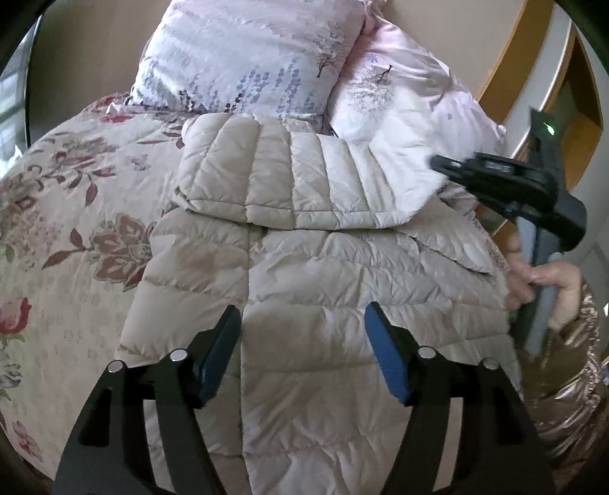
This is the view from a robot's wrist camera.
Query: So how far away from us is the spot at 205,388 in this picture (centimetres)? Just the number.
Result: 6.3
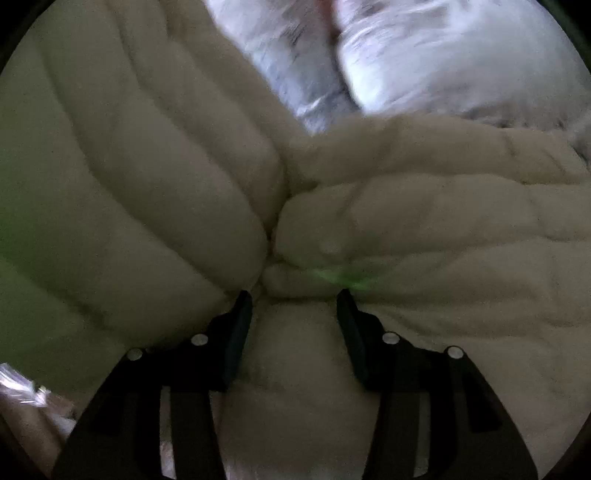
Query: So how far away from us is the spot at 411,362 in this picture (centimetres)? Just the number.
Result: 6.1
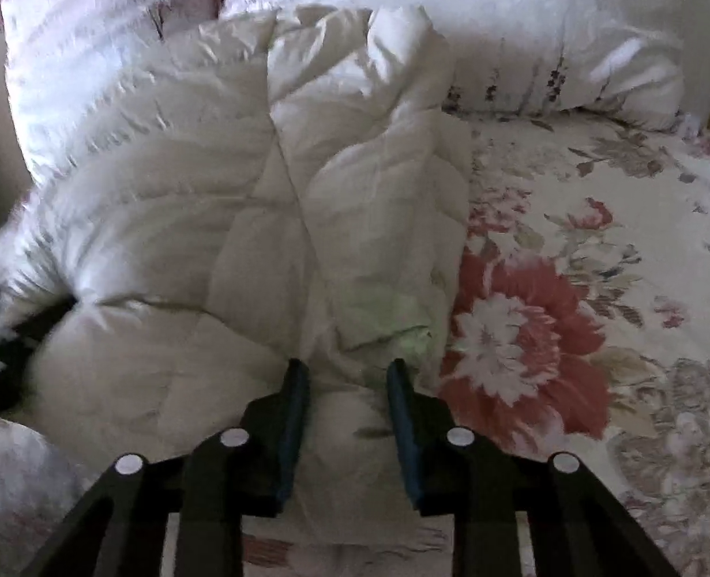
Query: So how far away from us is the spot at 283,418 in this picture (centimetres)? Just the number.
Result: 8.5
